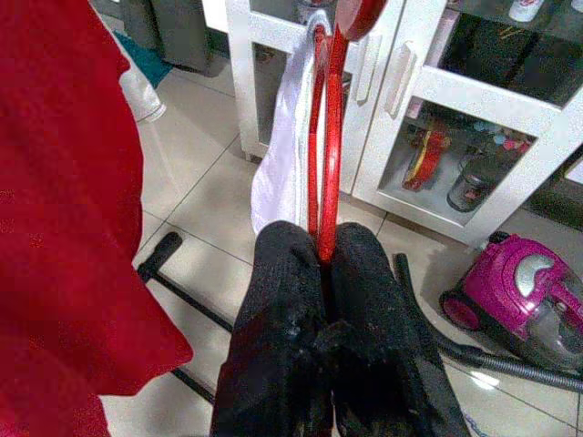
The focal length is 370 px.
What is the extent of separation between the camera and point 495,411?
2.739ft

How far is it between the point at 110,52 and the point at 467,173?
79.4cm

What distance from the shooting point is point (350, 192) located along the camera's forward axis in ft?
3.56

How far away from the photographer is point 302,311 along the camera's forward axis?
0.209 ft

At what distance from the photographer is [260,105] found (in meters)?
0.96

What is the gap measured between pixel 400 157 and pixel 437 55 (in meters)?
0.35

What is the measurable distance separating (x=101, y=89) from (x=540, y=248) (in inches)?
36.73

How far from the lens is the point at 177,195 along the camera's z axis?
1.09 metres

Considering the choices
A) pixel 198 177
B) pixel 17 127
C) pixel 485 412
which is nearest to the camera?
pixel 17 127

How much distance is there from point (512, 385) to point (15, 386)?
38.84 inches

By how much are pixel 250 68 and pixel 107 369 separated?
0.71 meters

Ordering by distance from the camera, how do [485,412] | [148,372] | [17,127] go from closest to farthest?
[17,127] < [148,372] < [485,412]

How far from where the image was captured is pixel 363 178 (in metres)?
1.02

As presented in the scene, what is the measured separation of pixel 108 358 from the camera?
33.7 centimetres

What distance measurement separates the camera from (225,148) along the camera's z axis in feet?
3.84

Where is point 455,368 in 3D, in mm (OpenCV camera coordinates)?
(394, 375, 883)

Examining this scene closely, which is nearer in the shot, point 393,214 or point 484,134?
point 484,134

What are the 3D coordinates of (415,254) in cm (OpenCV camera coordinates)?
(34.2, 11.4, 101.0)

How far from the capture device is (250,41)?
2.634 feet

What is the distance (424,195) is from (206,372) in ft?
2.34

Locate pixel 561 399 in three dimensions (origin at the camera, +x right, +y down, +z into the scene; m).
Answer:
(0.624, 0.431, 0.849)

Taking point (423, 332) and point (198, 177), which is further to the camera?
point (198, 177)

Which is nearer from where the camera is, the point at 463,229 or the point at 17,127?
the point at 17,127
